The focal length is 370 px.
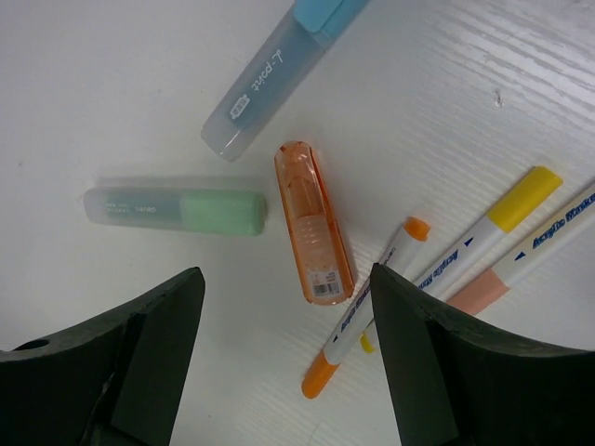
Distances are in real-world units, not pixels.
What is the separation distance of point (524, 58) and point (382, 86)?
0.184ft

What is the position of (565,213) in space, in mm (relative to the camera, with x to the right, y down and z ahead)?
(112, -5, 152)

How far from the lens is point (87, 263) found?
251mm

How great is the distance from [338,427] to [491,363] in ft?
0.65

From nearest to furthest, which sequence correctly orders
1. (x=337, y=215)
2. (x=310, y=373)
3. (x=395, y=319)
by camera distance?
(x=395, y=319)
(x=337, y=215)
(x=310, y=373)

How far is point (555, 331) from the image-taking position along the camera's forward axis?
0.555ft

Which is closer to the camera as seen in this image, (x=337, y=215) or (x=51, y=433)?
(x=51, y=433)

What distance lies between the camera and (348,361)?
0.21 m

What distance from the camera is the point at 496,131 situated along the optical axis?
15.5 centimetres

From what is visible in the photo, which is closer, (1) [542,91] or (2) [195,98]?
(1) [542,91]

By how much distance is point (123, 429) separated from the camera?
0.08m

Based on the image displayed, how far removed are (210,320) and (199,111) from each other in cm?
12.6

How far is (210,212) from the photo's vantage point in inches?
7.57

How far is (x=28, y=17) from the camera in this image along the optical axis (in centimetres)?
21.1

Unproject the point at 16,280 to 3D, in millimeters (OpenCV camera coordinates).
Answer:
(-219, 42, 281)

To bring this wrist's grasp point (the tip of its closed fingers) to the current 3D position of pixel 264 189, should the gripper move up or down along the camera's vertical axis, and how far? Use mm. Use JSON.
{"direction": "up", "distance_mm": 38}

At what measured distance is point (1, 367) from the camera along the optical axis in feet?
0.16

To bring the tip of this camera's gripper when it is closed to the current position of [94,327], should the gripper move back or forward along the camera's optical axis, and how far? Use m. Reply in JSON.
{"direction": "back", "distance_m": 0.064}

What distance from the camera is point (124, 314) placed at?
0.09m

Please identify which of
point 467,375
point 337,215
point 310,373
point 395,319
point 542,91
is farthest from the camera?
point 310,373

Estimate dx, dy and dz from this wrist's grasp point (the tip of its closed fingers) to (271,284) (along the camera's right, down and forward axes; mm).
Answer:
(-11, 15, 61)

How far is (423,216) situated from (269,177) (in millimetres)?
80

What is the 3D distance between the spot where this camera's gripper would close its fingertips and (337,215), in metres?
0.05

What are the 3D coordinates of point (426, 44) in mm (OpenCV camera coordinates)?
(54, -77, 154)

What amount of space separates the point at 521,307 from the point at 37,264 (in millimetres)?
313

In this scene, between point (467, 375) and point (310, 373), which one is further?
point (310, 373)

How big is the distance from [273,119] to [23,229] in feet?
0.69
